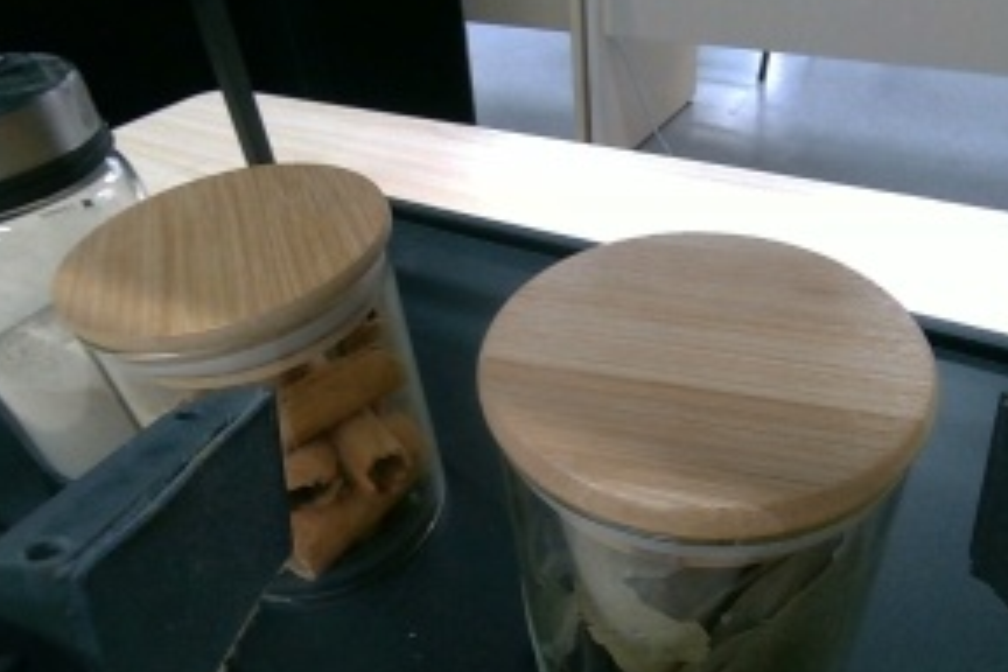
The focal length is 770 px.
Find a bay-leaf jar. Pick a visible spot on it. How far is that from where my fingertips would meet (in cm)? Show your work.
Where the fingertips would meet: at (616, 410), depth ~ 11.2 cm
Bay-leaf jar: at (708, 372), depth ~ 10.7 cm
Forward = object depth - fingertip depth = 10.7 - 11.2 = -0.5 cm
Right of the fingertips ~ 1.2 cm
Down from the fingertips ~ -0.6 cm
Distance = sqrt(forward**2 + right**2 + down**2) = sqrt((-0.5)**2 + 1.2**2 + (-0.6)**2) = 1.4 cm
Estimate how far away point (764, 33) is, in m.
1.606
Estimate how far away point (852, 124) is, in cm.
206.2
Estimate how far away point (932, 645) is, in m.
0.170
